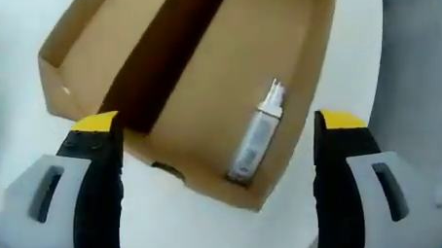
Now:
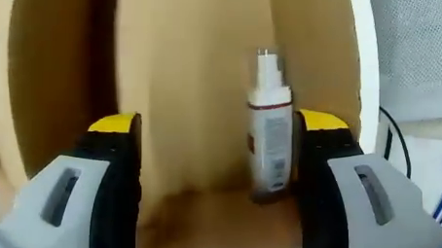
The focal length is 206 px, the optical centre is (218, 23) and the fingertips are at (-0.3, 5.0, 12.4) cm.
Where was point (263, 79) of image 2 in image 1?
[270, 97]
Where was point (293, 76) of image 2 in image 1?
[287, 105]
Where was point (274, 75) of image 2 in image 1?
[277, 99]
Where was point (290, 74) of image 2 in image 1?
[286, 103]
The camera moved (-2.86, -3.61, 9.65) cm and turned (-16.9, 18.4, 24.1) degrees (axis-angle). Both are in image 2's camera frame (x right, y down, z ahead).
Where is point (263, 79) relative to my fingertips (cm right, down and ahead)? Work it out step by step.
Same point in image 1: (270, 97)
Lens distortion: small
Corrected for the turn = (270, 97) rotated by (16.9, -18.4, -24.1) degrees = (215, 21)
Disparity in y = 21 − 79 = -58 px
Pixels from centre = 21 − 23 = -2 px
Depth = (focal length × move down − pixels from centre × move ahead) / disparity = (206 × (-3.61) − (-2) × 9.65) / (-58) = (-743.66 − (-19.3)) / (-58) = -724.36 / (-58) = 12.5 cm
Right of the camera = (x − centre x) × depth / focal length = (263 − 218) × 12.5 / 206 = 2.7 cm
Down from the camera = (y − centre y) × depth / focal length = (79 − 23) × 12.5 / 206 = 3.4 cm
Offset = (right, down, depth) − fingertips = (2.7, 3.4, 12.5) − (-0.3, 5.0, 12.4) = (3.0, -1.6, 0.1) cm
Is that point where the fingertips would close? maybe
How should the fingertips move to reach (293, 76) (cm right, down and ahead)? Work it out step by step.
Same point in image 1: (287, 105)
Lens distortion: too large to triangulate
Depth by eye ≈ 13.0 cm
Right of the camera ≈ 5.1 cm
Down from the camera ≈ 3.6 cm
Offset = (right, down, depth) − fingertips = (5.1, 3.6, 13.0) − (-0.3, 5.0, 12.4) = (5.4, -1.4, 0.6) cm
Is that point where the fingertips would close? no
